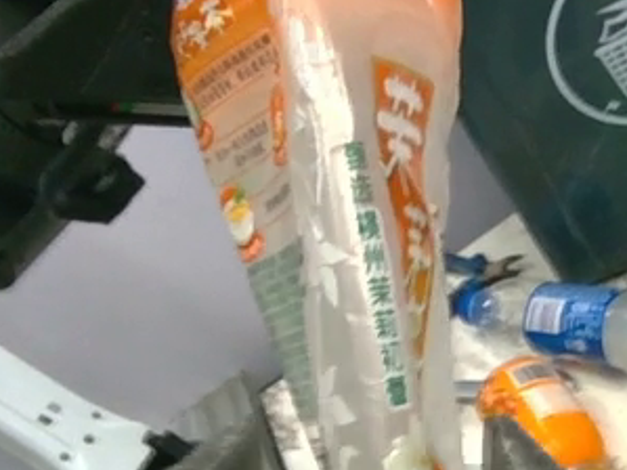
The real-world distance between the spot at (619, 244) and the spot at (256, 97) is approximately 541 millimeters.
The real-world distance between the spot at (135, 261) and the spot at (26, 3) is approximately 616 millimeters.
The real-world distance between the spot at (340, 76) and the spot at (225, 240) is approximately 697 millimeters.
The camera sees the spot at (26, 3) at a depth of 206 millimeters.
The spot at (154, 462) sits 554 millimeters from the camera.
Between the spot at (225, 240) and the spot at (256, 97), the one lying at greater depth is the spot at (225, 240).
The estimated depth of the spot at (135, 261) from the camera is 808 millimeters.
